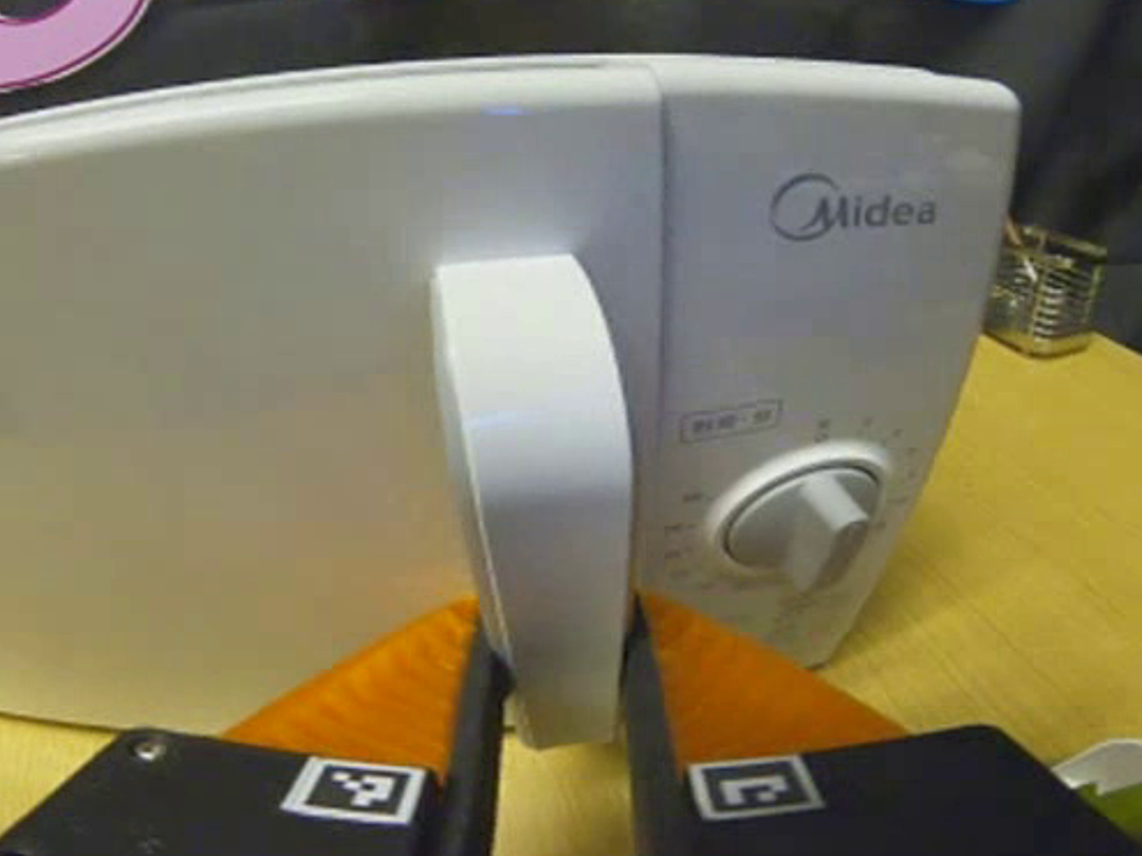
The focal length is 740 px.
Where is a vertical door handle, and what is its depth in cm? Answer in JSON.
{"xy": [527, 481], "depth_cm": 9.2}
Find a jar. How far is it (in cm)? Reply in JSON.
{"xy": [1046, 284], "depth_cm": 44.7}
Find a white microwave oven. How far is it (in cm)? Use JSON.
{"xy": [185, 411], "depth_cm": 11.6}
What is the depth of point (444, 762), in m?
0.085
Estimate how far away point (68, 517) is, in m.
0.125
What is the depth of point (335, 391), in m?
0.118
